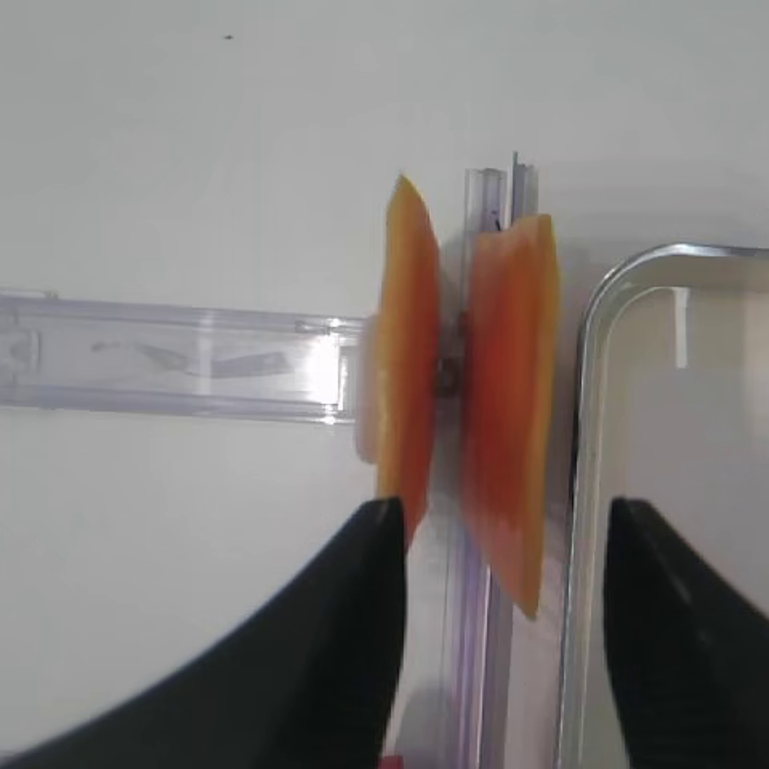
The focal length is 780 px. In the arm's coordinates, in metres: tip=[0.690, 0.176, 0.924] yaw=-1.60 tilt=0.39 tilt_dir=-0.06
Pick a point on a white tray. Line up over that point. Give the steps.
White tray: at (585, 417)
Where the gripper would land: (501, 483)
Offset right in the picture ~ 0.029 m
Offset up in the picture ~ 0.009 m
Picture right, in the arm's axes = (cos(yaw), sin(yaw)) = (cos(-1.60), sin(-1.60)) = (-0.029, -1.000)
Picture up, in the arm's axes = (-sin(yaw), cos(yaw)) = (1.000, -0.029)
Move = offset right * picture right + offset up * picture up = 0.029 * (-0.029, -1.000) + 0.009 * (1.000, -0.029) = (0.008, -0.029) m
New position = tip + move = (0.690, 0.176) + (0.008, -0.029) = (0.698, 0.147) m
Length of the move = sqrt(0.008**2 + (-0.029)**2) = 0.030 m
Lined up before the move (within 0.02 m)? 0.030 >= 0.02, so no
